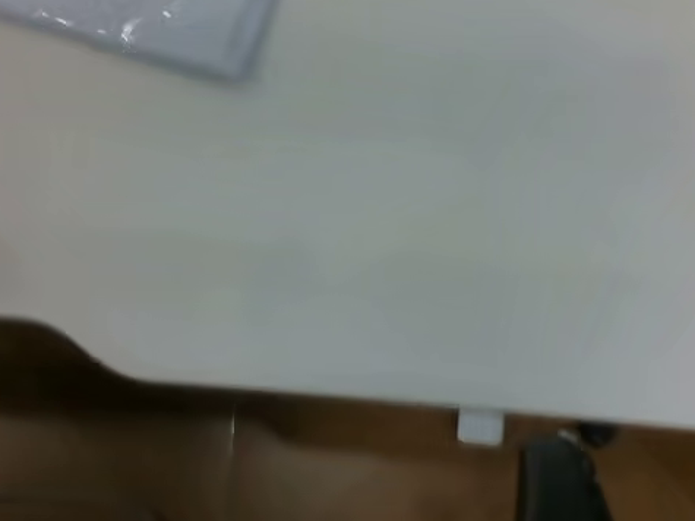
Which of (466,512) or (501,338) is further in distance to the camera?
(466,512)

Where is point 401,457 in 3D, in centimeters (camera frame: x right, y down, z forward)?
(7.0, 25.6, 116.0)

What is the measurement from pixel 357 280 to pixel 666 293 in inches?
6.08

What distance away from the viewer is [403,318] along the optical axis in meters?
0.443

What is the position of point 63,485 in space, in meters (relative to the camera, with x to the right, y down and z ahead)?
(-0.362, 0.287, 1.155)

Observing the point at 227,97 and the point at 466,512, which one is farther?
the point at 466,512

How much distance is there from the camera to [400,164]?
45.7cm

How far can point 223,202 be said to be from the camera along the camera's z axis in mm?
454

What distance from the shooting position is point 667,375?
43.8 centimetres

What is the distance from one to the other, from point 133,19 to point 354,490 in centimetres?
81.4

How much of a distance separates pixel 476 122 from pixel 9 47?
0.807ft

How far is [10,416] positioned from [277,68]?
0.859 m

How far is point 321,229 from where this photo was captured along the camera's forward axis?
1.481 ft

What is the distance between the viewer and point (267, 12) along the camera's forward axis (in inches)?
18.61

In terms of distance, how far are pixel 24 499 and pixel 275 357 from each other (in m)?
0.846

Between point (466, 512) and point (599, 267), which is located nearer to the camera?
point (599, 267)

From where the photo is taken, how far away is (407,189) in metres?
0.455

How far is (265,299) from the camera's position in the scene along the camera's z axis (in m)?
0.445

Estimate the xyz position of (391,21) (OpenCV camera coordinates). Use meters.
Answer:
(0.023, -0.127, 0.472)

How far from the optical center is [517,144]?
0.459m

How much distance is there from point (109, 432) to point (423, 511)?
41.8 cm
